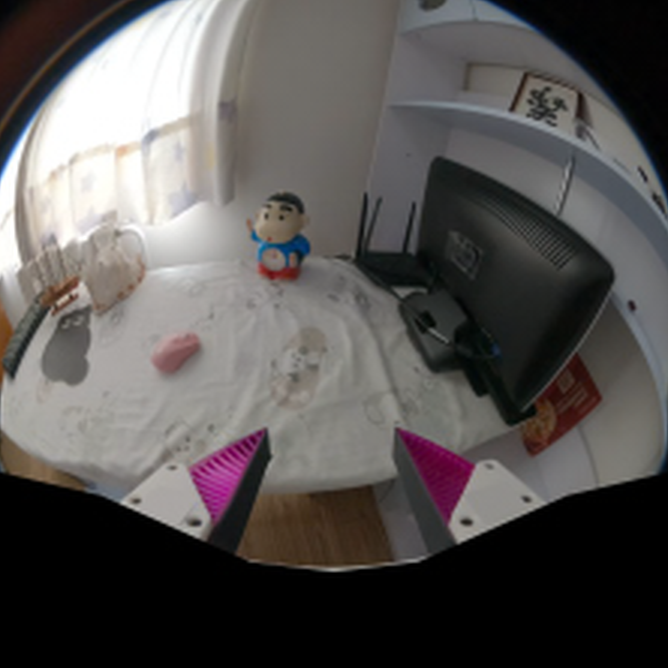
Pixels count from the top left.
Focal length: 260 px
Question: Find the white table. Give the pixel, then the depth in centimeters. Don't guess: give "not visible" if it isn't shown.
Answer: (299,389), 45.7 cm

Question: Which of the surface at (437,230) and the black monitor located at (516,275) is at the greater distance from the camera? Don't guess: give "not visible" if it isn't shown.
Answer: surface at (437,230)

